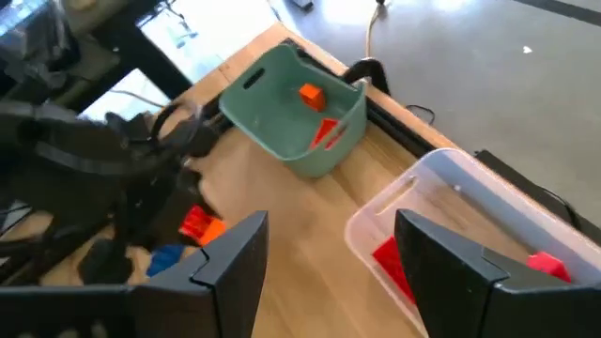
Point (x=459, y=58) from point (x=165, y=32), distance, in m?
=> ~2.332 m
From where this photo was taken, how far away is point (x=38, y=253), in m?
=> ~0.524 m
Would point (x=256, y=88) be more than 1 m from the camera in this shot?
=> No
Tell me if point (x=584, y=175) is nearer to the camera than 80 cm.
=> No
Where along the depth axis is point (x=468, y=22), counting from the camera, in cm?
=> ~154.2 cm
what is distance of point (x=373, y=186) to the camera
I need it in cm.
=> ~38.3 cm
